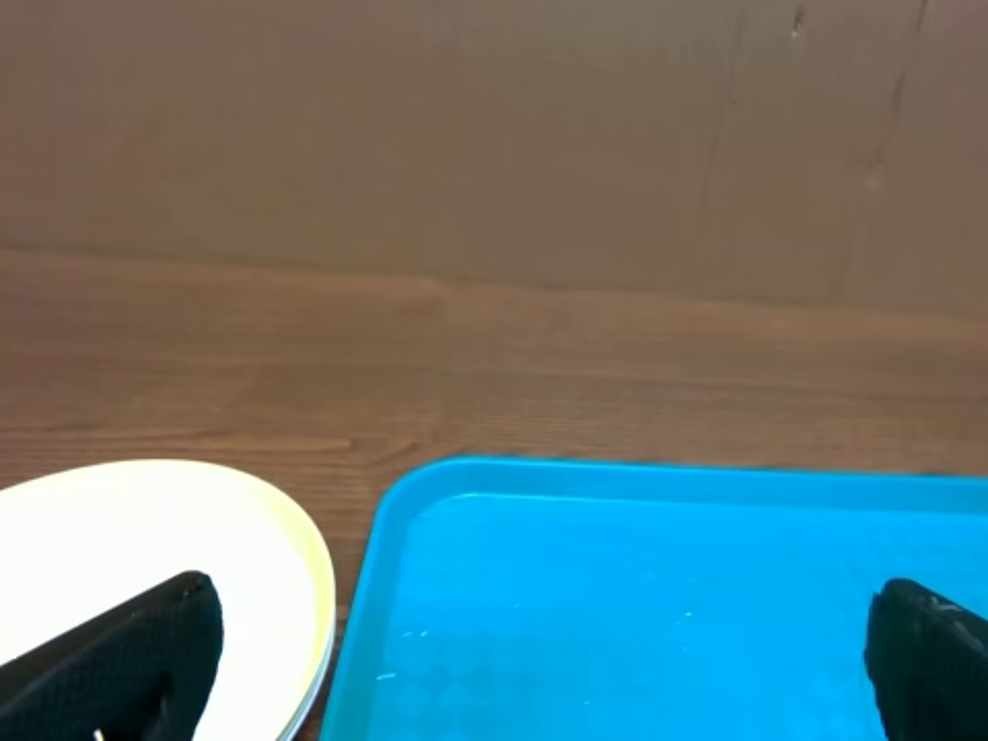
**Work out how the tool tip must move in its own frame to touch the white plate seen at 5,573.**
You'd move 222 mm to the left, 121 mm down and 136 mm forward.

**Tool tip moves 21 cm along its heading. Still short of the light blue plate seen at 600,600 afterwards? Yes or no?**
No.

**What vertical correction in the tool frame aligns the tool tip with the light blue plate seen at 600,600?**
It's 155 mm down in the gripper's frame.

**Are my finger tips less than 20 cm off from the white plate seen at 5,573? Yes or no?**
No.

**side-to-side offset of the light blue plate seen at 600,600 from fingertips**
Something like 25 mm to the right.

